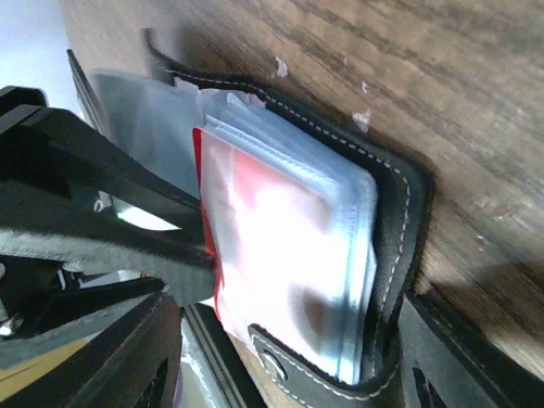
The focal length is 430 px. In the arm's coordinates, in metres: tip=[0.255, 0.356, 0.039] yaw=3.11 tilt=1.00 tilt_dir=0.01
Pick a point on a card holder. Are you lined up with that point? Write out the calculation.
Card holder: at (374, 400)
Where the gripper would land, going straight down: (342, 292)
Offset right in the image: about 0.019 m
Offset up in the image: about -0.013 m
Image right, in the arm's axes = (cos(yaw), sin(yaw)) = (cos(3.11), sin(3.11)) = (-1.000, 0.032)
Image up, in the arm's axes = (-sin(yaw), cos(yaw)) = (-0.032, -1.000)
Move = offset right * image right + offset up * image up = 0.019 * (-1.000, 0.032) + (-0.013) * (-0.032, -1.000) = (-0.019, 0.014) m
Target = tip + move = (0.255, 0.356) + (-0.019, 0.014) = (0.236, 0.370) m
Length of the move = sqrt((-0.019)^2 + 0.014^2) = 0.024 m
Lined up (within 0.02 m)? 0.024 >= 0.02, so no
